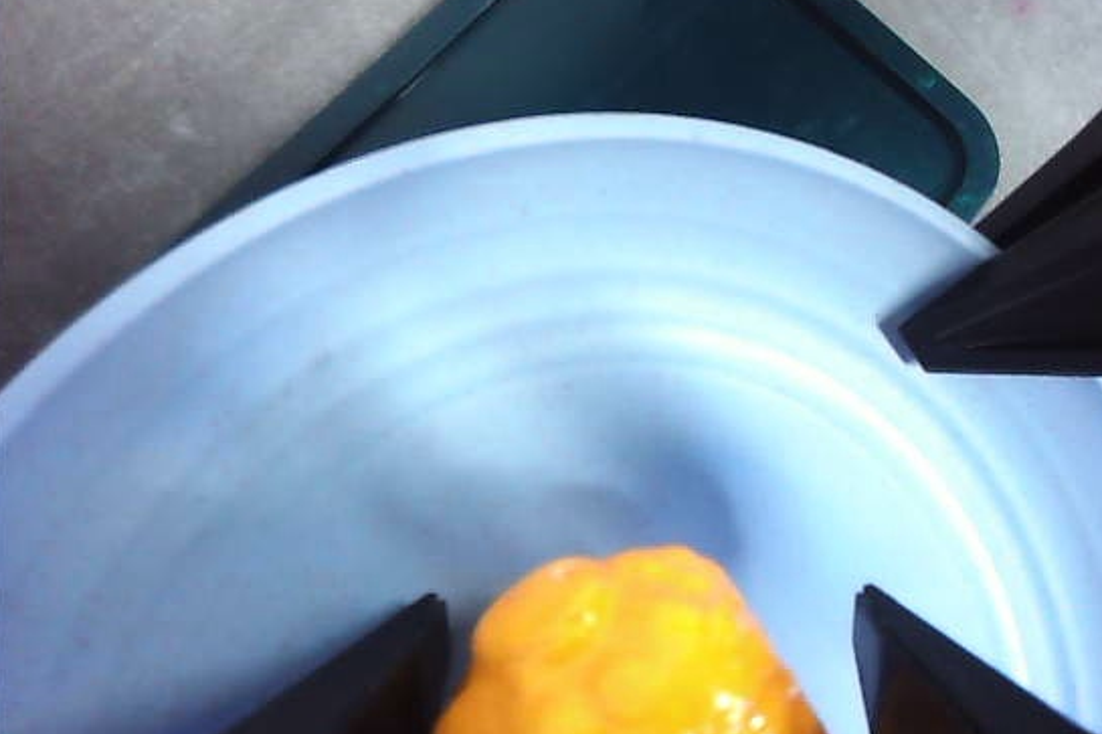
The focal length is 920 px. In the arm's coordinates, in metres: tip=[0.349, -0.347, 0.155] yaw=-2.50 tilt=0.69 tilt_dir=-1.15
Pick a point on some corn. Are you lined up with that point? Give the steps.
Corn: pixel (639, 720)
Spot straight below the gripper: (661, 615)
Error right in the image ≈ -0.007 m
Error up in the image ≈ -0.013 m
Image right, in the arm's axes = (cos(yaw), sin(yaw)) = (cos(-2.50), sin(-2.50)) = (-0.801, -0.598)
Image up, in the arm's axes = (-sin(yaw), cos(yaw)) = (0.598, -0.801)
Move = error right * image right + error up * image up = -0.007 * (-0.801, -0.598) + (-0.013) * (0.598, -0.801) = (-0.002, 0.015) m
Goal = tip + move = (0.349, -0.347) + (-0.002, 0.015) = (0.347, -0.332) m
Length of the move = sqrt((-0.002)^2 + 0.015^2) = 0.015 m
Lined up (within 0.02 m)? 0.015 < 0.02, so yes
